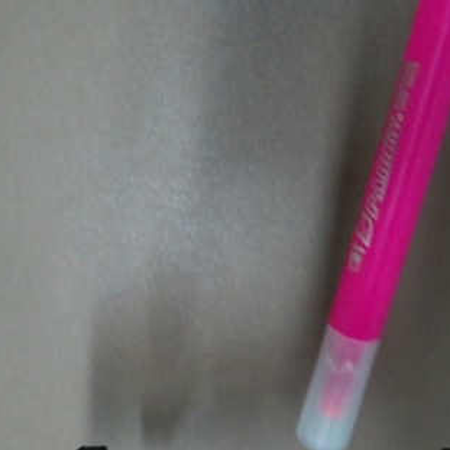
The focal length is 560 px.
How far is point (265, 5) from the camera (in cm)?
14.4
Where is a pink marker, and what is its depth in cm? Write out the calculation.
Position in the image: (449, 7)
Edge pixels: (364, 204), (417, 219)
Span in pixels = √((417 - 364)² + (219 - 204)²) = 55 px
Actual span ≈ 1.3 cm
Depth = focal length · actual span / span in pixels = 560 · 1.3 / 55 = 13.2 cm
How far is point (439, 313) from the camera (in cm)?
15.7
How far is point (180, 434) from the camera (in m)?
0.165
